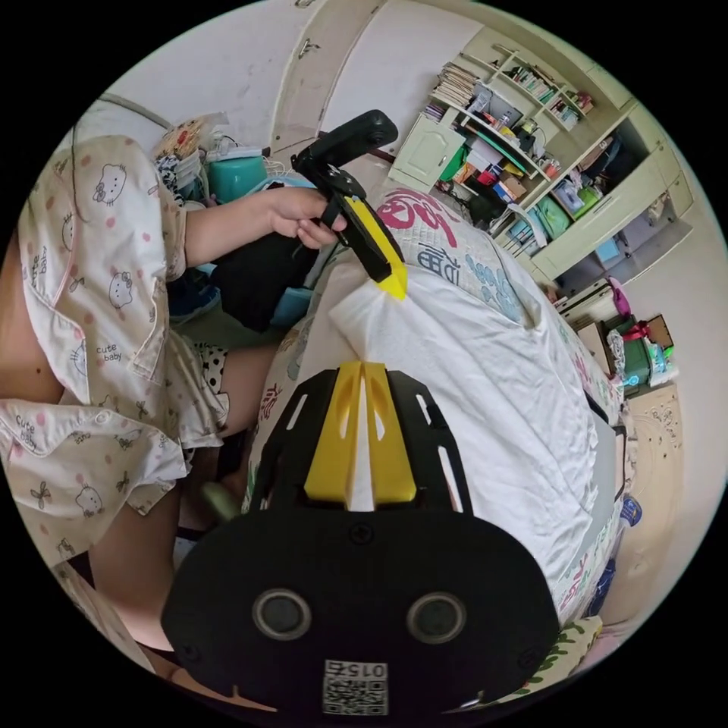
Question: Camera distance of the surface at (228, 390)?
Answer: 48.1 centimeters

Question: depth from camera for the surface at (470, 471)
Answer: 25.6 centimeters

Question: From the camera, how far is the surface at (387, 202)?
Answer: 42.8 centimeters

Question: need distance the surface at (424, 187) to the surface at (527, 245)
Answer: 161.6 centimeters

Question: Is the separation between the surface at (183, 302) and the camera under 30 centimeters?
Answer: no

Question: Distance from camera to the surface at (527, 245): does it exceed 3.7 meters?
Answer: no

